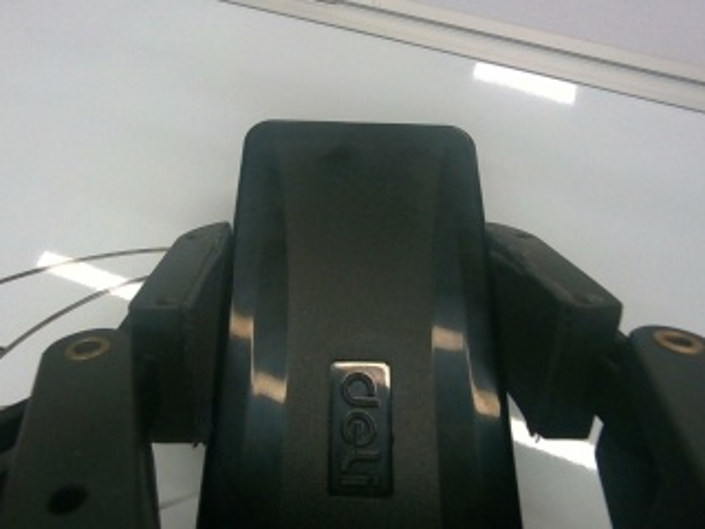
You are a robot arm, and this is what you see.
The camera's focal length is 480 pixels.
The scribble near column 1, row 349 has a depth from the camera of 10.6 cm.
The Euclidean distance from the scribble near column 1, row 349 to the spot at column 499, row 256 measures 11.2 cm.
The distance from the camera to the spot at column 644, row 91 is 15.7 cm.
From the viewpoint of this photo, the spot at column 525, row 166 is 14.2 cm away.
